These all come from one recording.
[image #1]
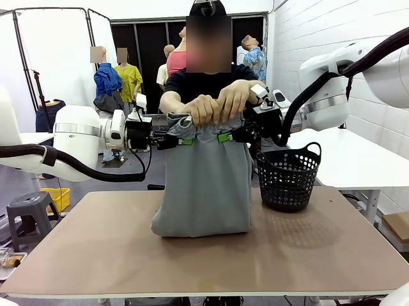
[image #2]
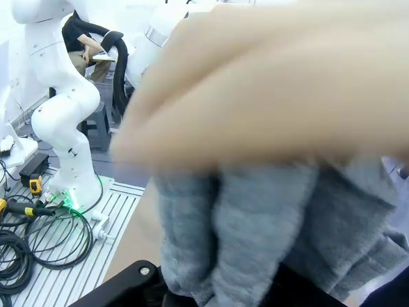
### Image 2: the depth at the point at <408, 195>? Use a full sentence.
The estimated depth of the point at <408, 195> from the camera is 2.28 m.

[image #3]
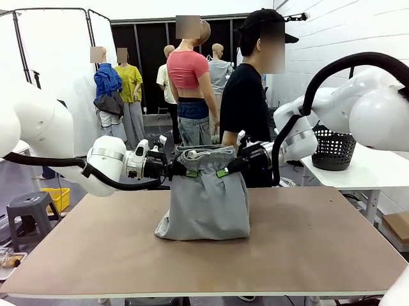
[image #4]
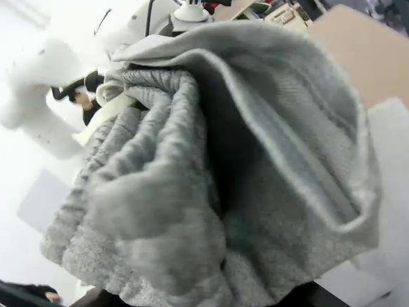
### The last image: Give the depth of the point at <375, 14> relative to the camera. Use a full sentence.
The range from the camera to the point at <375, 14> is 1.55 m.

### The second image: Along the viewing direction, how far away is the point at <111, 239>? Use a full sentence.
The distance between the camera and the point at <111, 239> comes out to 0.70 m.

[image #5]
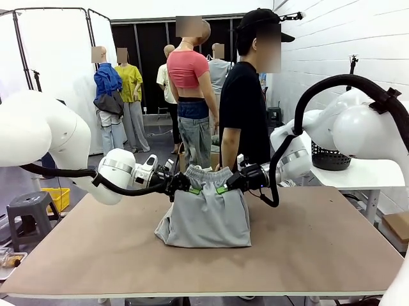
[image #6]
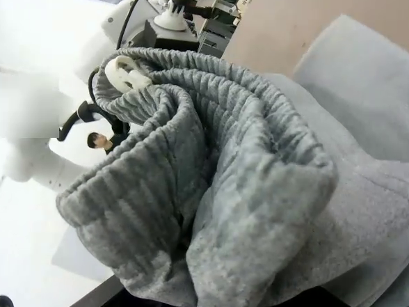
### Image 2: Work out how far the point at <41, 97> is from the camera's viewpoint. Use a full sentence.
Measured from the camera, the point at <41, 97> is 2.96 m away.

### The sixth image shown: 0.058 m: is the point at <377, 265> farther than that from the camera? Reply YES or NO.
YES

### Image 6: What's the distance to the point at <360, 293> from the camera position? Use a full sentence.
The camera sees the point at <360, 293> at a depth of 0.14 m.

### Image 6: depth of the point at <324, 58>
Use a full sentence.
Measured from the camera, the point at <324, 58> is 0.28 m away.

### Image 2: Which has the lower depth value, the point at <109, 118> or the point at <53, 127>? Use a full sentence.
Looking at the point at <109, 118> and the point at <53, 127>, what sits nearer the lens is the point at <53, 127>.

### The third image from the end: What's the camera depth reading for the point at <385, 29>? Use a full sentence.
The distance between the lens and the point at <385, 29> is 0.38 m.

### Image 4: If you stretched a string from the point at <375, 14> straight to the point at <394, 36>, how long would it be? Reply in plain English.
Straight-line distance, the point at <375, 14> to the point at <394, 36>: 1.89 m.

